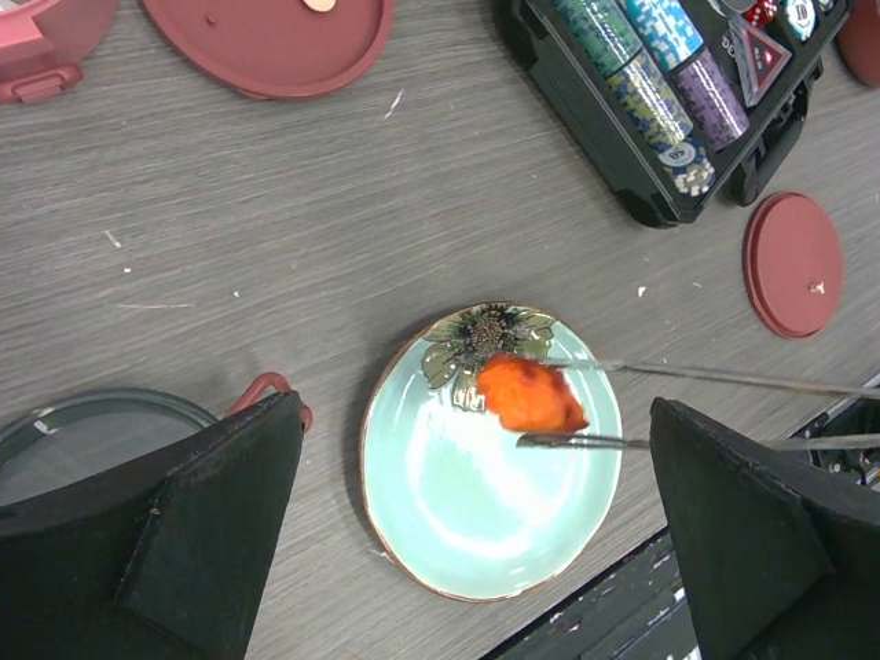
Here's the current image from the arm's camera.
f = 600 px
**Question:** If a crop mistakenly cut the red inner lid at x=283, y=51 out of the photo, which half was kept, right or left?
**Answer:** right

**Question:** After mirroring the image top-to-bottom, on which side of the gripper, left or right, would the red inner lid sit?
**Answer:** left

